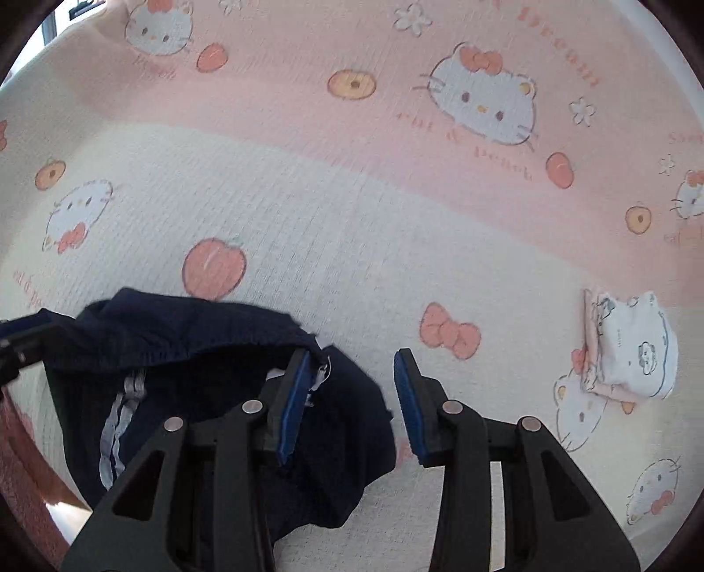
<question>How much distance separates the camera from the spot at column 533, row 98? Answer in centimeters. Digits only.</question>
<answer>29.4</answer>
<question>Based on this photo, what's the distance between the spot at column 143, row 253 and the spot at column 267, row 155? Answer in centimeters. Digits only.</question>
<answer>18.0</answer>
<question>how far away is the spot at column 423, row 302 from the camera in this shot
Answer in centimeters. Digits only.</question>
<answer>23.5</answer>
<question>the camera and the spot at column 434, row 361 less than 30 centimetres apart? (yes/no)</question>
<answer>Yes.</answer>
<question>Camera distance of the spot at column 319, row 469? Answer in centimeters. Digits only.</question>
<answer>13.8</answer>
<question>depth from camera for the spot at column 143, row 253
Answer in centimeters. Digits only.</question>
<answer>21.5</answer>
